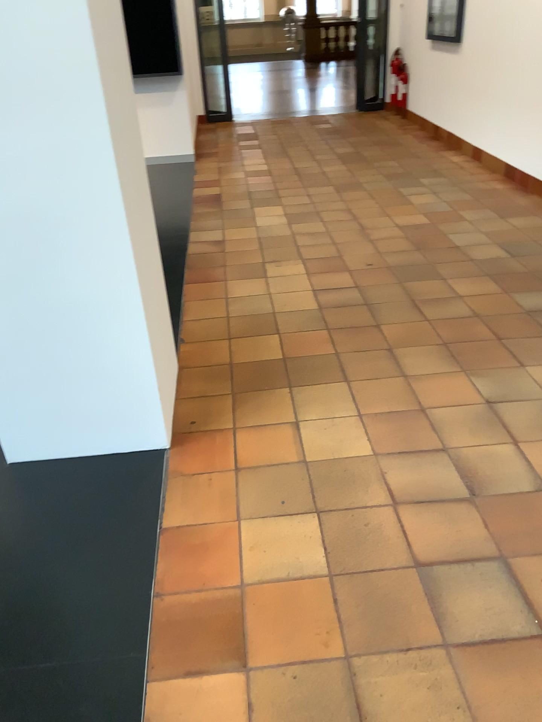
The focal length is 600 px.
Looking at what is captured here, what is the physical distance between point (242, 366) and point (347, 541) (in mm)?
1132

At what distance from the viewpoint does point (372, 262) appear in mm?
3803

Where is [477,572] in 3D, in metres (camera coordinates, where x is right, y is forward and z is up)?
(0.58, 1.69, -0.62)

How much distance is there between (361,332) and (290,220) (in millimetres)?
1887

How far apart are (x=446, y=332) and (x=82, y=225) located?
1.85 metres

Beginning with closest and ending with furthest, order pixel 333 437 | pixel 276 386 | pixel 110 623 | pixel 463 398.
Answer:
pixel 110 623
pixel 333 437
pixel 463 398
pixel 276 386

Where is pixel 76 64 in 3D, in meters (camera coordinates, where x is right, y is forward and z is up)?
(-0.51, 1.59, 0.76)

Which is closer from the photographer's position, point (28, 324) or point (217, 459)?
point (28, 324)

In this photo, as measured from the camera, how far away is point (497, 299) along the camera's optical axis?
325cm

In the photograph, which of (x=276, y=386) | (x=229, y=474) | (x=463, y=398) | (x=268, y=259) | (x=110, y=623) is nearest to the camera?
(x=110, y=623)

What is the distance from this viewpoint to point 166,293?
347 centimetres

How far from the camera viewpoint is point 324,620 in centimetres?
158

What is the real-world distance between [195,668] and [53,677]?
13.9 inches

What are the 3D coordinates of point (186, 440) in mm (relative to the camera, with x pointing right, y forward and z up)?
(-321, 2307, -334)

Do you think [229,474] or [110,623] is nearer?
[110,623]

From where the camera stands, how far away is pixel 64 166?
5.56 feet

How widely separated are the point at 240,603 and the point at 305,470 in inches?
22.7

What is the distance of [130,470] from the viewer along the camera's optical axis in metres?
2.17

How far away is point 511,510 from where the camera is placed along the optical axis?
1.88 metres

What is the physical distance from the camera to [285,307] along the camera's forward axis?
10.8 feet

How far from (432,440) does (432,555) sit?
1.81 feet

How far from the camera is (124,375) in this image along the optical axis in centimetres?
205
